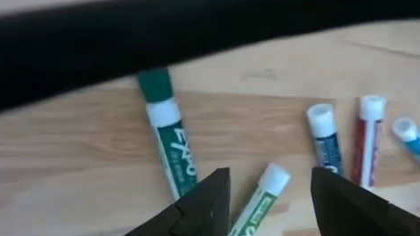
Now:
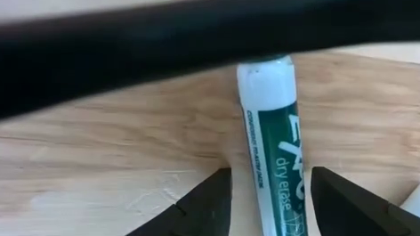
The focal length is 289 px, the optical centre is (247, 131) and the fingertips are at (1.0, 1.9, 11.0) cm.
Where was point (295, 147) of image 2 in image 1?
[182, 145]
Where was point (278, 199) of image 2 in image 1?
[177, 174]
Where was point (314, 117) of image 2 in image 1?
[195, 127]
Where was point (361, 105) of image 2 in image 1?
[222, 120]
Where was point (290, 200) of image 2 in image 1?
[183, 176]
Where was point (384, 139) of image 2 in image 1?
[240, 138]
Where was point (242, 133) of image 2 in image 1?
[152, 141]
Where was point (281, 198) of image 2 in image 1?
[177, 174]
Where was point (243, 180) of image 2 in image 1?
[156, 168]
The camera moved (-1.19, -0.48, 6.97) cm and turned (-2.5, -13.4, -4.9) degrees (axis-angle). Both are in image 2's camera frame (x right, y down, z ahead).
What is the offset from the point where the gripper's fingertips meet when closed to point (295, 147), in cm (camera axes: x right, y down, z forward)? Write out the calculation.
Match in image 1: (182, 145)
Lens distortion: small
Without the rotation = (182, 145) rotated by (2.5, 13.4, 4.9) degrees = (250, 130)
Shift in x = 250 - 295 = -45 px
Pixels from centre = 250 - 247 = 3 px
Depth = (focal length * move right - pixels from centre * move ahead) / shift = (289 * (-1.19) - 3 * 6.97) / (-45) = (-343.91 - 20.91) / (-45) = -364.82 / (-45) = 8.1 cm
Right of the camera = (x - centre x) * depth / focal length = (295 - 247) * 8.1 / 289 = 1.3 cm
Down from the camera = (y - centre y) * depth / focal length = (147 - 131) * 8.1 / 289 = 0.4 cm
From the fingertips = (right, down, depth) - fingertips = (1.3, 0.4, 8.1) - (1.0, 1.9, 11.0) = (0.3, -1.5, -2.9) cm
Between the fingers? no
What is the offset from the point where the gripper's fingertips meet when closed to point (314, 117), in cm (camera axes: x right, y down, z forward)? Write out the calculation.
Match in image 1: (195, 127)
Lens distortion: small
Without the rotation = (195, 127) rotated by (2.5, 13.4, 4.9) degrees = (264, 113)
Shift in x = 264 - 314 = -50 px
Pixels from centre = 264 - 247 = 17 px
Depth = (focal length * move right - pixels from centre * move ahead) / shift = (289 * (-1.19) - 17 * 6.97) / (-50) = (-343.91 - 118.49) / (-50) = -462.4 / (-50) = 9.2 cm
Right of the camera = (x - centre x) * depth / focal length = (314 - 247) * 9.2 / 289 = 2.1 cm
Down from the camera = (y - centre y) * depth / focal length = (117 - 131) * 9.2 / 289 = -0.4 cm
From the fingertips = (right, down, depth) - fingertips = (2.1, -0.4, 9.2) - (1.0, 1.9, 11.0) = (1.1, -2.3, -1.8) cm
Between the fingers? no
